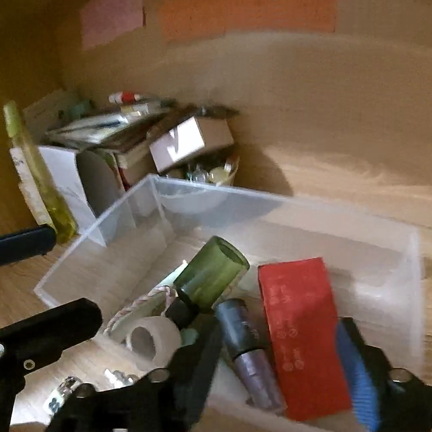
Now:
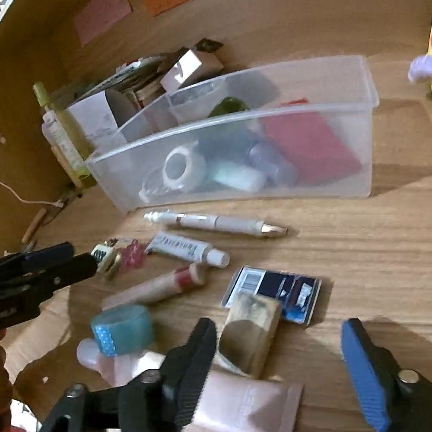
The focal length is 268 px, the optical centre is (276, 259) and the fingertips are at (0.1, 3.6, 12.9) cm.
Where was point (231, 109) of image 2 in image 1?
[223, 257]
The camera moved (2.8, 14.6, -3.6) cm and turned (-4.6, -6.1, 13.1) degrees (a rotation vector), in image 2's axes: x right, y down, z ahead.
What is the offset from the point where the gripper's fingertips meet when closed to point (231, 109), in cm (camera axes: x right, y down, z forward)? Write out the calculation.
Match in image 1: (223, 257)
Lens distortion: too large to triangulate
Depth ≈ 24.4 cm
Right of the camera ≈ -4.7 cm
Down from the camera ≈ -15.6 cm
Offset = (right, down, depth) - fingertips = (-4.7, -15.6, 24.4) - (0.1, 3.6, 12.9) = (-4.8, -19.2, 11.5) cm
Between the fingers? no
